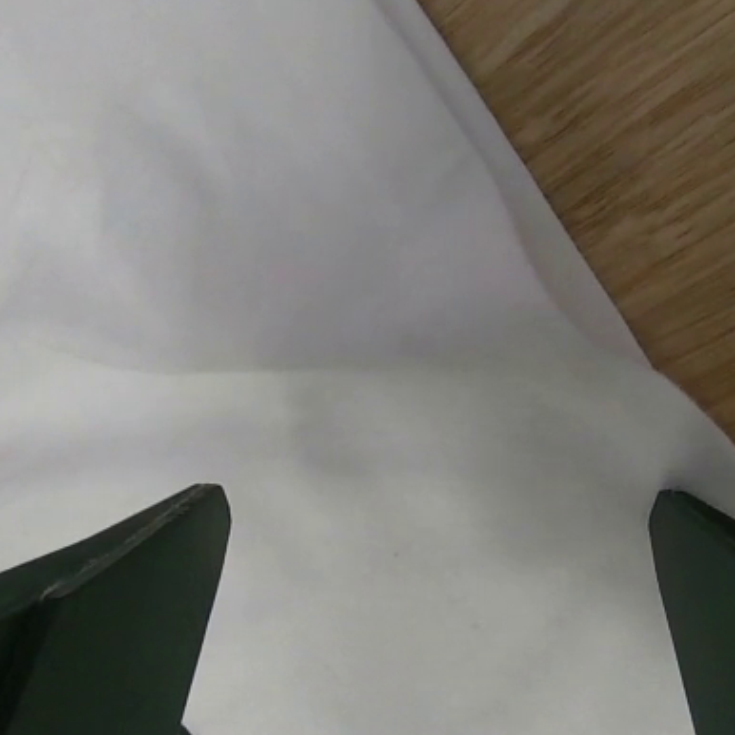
[INFO] lateral gap from the fingertips to the cloth at (193, 221): 5.6 centimetres left.
[INFO] the cloth at (193, 221) forward separation from fingertips along the gripper's axis: 6.2 centimetres.
